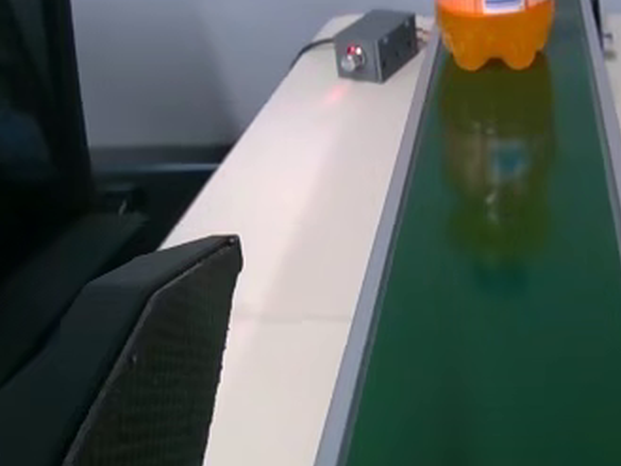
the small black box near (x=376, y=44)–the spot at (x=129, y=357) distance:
54.7 centimetres
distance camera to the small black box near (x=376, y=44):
58.9 centimetres
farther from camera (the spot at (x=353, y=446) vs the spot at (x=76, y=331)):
the spot at (x=353, y=446)
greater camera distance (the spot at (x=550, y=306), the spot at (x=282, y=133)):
the spot at (x=282, y=133)
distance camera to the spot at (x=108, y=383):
6.7 centimetres
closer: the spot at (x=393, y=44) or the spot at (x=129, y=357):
the spot at (x=129, y=357)
